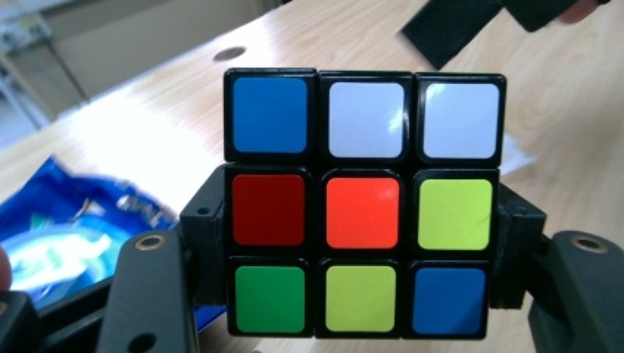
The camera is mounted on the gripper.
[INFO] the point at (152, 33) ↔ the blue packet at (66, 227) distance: 1549 millimetres
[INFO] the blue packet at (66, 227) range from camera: 206 millimetres
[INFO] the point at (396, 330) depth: 72 millimetres
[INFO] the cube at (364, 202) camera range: 69 millimetres
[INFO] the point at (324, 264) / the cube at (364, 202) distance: 16 millimetres
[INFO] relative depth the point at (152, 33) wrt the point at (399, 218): 1394 millimetres
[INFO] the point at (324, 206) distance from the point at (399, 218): 17 millimetres
